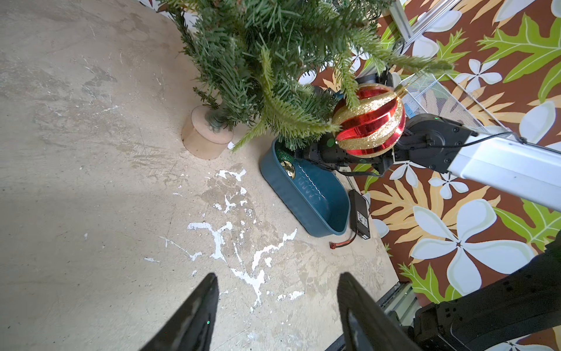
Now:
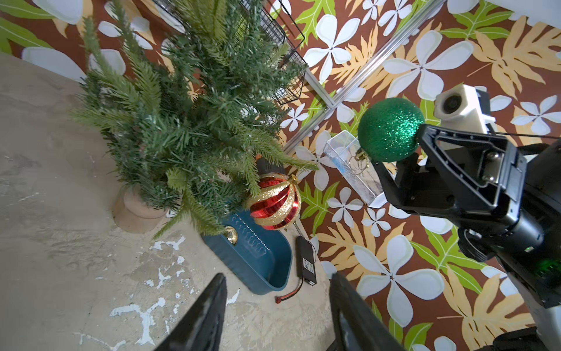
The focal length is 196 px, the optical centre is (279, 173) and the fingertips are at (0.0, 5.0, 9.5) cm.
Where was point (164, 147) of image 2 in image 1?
[252, 25]
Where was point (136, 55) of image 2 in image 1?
out of view
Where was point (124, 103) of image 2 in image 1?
out of view
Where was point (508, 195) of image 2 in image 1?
out of view
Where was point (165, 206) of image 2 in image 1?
[242, 116]
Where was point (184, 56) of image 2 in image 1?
out of view
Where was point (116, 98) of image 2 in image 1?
out of view
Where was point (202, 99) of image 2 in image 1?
out of view
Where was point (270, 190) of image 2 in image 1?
[371, 102]
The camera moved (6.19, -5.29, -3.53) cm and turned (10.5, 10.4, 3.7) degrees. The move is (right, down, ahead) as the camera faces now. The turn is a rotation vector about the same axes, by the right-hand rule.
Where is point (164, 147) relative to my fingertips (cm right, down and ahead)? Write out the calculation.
Same point in image 1: (252, 25)
Lens distortion: small
Corrected for the turn = (252, 25) rotated by (-10.5, -10.4, -3.7) degrees = (212, 73)
Disparity in y = 73 − 147 = -74 px
Pixels from centre = 73 − 173 = -100 px
Depth = (focal length × move down − pixels from centre × move ahead) ÷ disparity = (196 × (-5.29) − (-100) × (-3.53)) ÷ (-74) = (-1036.84 − 353) ÷ (-74) = -1389.84 ÷ (-74) = 18.8 cm
Right of the camera ≈ -11.0 cm
Down from the camera ≈ -2.3 cm
From the fingertips = (right, down, depth) − fingertips = (-11.0, -2.3, 18.8) − (0.0, 5.0, 9.5) = (-11.0, -7.3, 9.3) cm
Between the fingers? no
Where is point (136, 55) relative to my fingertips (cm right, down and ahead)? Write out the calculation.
Same point in image 1: out of view, so can't triangulate
Depth ≈ 21.5 cm
Right of the camera ≈ -15.7 cm
Down from the camera ≈ -12.2 cm
From the fingertips = (right, down, depth) − fingertips = (-15.7, -12.2, 21.5) − (0.0, 5.0, 9.5) = (-15.7, -17.2, 12.0) cm
Between the fingers? no
